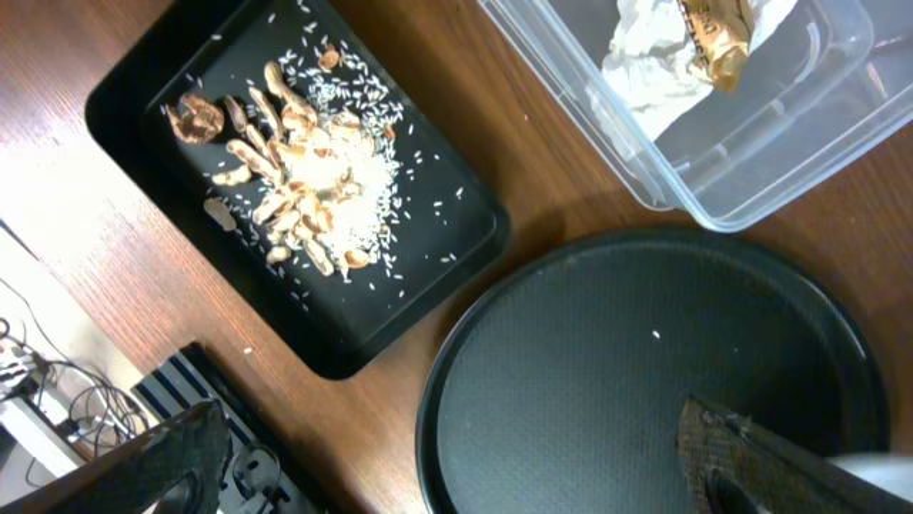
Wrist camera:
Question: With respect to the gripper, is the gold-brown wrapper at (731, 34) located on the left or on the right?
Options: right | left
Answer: right

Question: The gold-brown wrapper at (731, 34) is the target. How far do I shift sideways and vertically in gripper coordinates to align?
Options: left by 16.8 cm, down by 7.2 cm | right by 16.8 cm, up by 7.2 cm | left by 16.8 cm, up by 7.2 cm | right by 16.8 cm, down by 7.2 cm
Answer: right by 16.8 cm, up by 7.2 cm

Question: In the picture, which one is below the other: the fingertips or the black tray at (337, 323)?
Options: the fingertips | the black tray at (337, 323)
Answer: the fingertips

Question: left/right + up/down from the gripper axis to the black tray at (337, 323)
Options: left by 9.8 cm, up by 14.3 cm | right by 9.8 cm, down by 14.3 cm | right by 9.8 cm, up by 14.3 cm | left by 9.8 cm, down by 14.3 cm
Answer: left by 9.8 cm, down by 14.3 cm

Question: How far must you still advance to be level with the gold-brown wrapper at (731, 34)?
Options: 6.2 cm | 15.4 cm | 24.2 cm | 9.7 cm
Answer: 24.2 cm

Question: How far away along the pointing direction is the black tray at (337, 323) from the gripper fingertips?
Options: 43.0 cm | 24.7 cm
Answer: 24.7 cm

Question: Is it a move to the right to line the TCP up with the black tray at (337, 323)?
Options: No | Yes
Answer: No

